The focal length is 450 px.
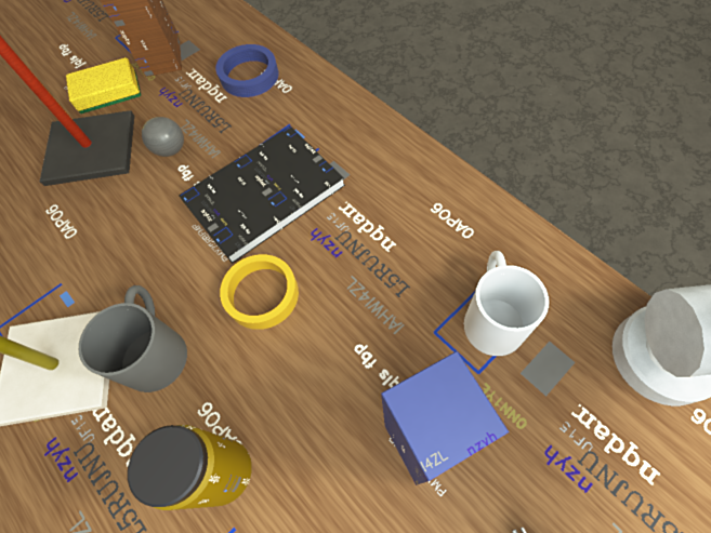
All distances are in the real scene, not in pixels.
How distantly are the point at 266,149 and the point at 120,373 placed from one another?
14.62 inches

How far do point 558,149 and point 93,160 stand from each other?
5.199ft

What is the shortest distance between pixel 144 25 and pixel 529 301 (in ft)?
2.320

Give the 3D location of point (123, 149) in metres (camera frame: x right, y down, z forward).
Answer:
(-0.353, -0.179, 0.708)

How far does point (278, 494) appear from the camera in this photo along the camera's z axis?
48.7 cm

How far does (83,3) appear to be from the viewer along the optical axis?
908 mm

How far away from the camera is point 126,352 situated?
0.570 m

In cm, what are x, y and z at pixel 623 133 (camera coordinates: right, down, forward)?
(105.4, -52.2, 172.8)

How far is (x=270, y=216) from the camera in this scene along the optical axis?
2.067 ft

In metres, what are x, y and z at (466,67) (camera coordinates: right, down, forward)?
(0.487, -0.866, 1.950)

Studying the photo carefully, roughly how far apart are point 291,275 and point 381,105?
1.107ft

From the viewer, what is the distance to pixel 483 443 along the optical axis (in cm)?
31.7

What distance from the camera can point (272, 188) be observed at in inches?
25.65

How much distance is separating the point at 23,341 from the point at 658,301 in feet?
2.397

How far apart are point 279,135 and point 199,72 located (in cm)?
22.9

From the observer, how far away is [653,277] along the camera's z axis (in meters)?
1.451

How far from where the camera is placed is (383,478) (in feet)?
1.594

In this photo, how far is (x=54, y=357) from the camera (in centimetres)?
56.3
